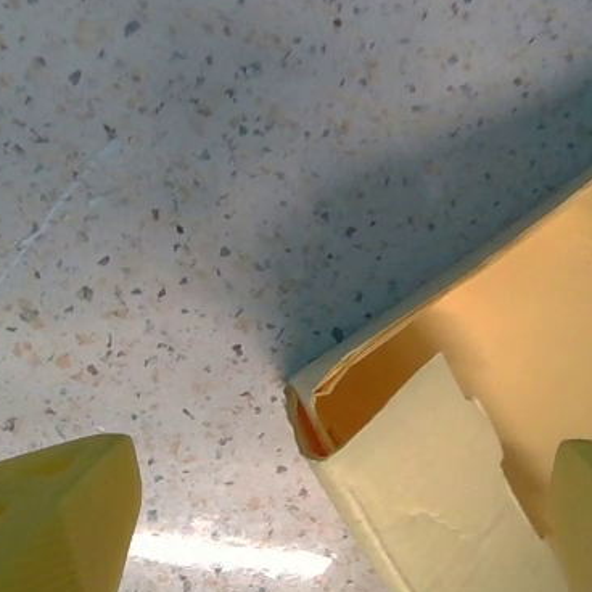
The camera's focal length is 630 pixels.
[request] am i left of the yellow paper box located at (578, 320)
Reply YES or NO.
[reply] YES
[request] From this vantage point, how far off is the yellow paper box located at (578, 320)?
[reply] 19.4 cm
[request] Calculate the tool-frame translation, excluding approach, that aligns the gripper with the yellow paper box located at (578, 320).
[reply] right by 7.2 cm, then down by 3.8 cm
